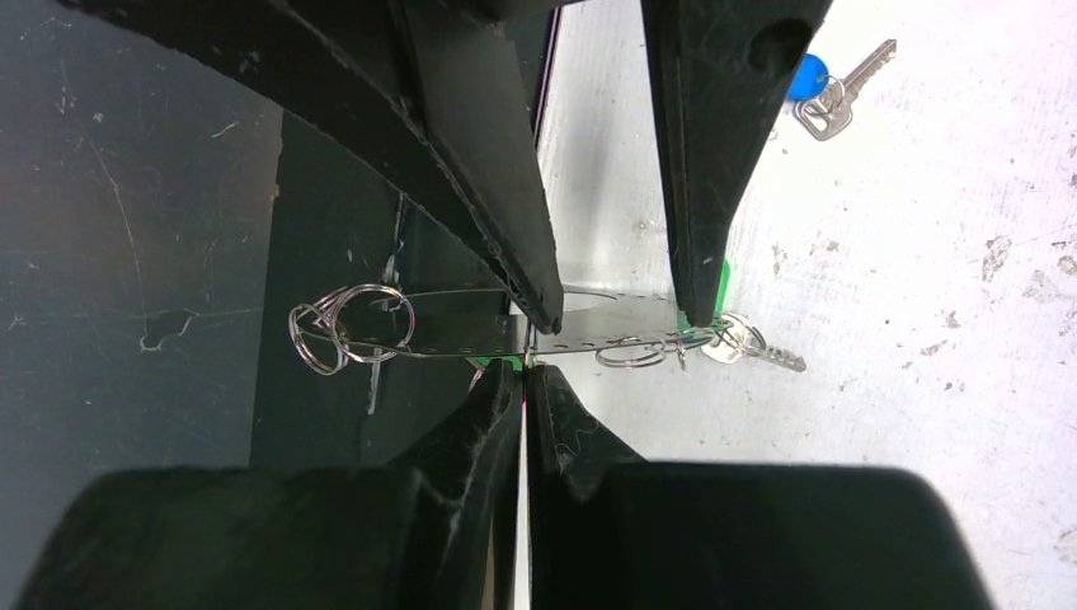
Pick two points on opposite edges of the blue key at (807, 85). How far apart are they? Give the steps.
Actual size ≈ 2.0 cm
Endpoints: (801, 100), (820, 59)
Size in the image = √((820 - 801)² + (100 - 59)²) = 45 px
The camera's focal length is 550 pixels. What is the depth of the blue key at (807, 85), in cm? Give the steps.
Depth = focal length · actual size / size in the image = 550 · 2.0 / 45 = 24.4 cm
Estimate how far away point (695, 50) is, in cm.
7.1
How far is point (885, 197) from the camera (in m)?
0.263
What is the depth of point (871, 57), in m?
0.254
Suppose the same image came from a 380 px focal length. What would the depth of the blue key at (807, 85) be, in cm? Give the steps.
Depth = focal length · actual size / size in the image = 380 · 2.0 / 45 = 16.9 cm
